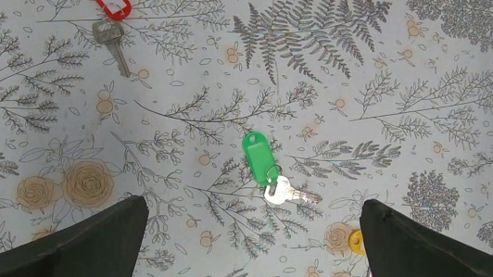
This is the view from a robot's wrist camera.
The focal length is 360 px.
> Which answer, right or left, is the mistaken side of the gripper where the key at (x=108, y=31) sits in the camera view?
right
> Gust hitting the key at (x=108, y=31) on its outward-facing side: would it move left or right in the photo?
right
